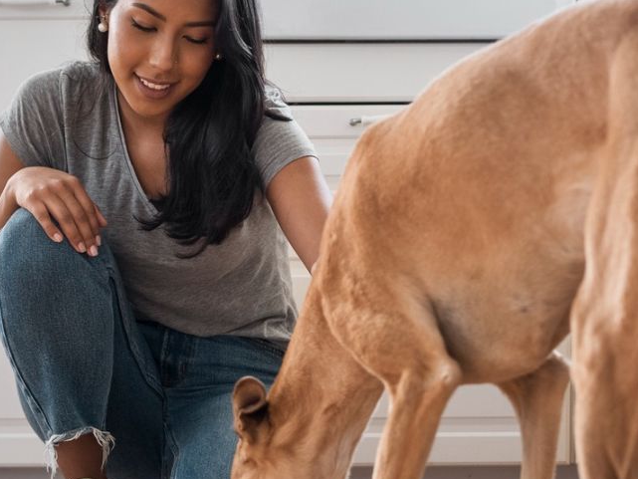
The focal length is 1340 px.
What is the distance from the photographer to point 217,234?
6.36ft

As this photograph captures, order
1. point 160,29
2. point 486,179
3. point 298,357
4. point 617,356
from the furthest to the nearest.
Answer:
1. point 160,29
2. point 298,357
3. point 486,179
4. point 617,356

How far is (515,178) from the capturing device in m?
1.21

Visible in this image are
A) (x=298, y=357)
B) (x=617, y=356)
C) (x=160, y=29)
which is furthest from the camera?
(x=160, y=29)

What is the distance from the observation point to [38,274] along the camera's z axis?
189 centimetres

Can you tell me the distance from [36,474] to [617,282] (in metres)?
1.97

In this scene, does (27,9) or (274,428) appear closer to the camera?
(274,428)

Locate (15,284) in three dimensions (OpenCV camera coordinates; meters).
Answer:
(-0.43, 0.06, 1.90)

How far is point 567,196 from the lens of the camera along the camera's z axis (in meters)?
1.17

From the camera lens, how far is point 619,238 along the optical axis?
3.43ft

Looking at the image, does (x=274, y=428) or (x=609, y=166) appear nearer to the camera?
(x=609, y=166)

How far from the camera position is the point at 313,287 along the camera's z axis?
1.40m

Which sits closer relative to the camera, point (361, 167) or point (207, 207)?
point (361, 167)

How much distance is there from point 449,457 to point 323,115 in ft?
2.37

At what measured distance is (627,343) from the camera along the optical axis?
1031 mm

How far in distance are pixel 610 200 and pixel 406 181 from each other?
270mm

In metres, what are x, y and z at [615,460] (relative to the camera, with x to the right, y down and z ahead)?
(0.23, 0.17, 1.05)

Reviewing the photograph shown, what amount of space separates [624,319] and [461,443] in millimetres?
1657

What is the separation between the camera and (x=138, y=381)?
6.62 ft

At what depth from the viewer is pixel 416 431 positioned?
125cm

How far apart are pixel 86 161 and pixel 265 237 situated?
0.97ft

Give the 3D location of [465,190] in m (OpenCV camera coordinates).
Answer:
(0.14, -0.05, 1.25)

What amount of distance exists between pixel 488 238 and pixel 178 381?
0.90m
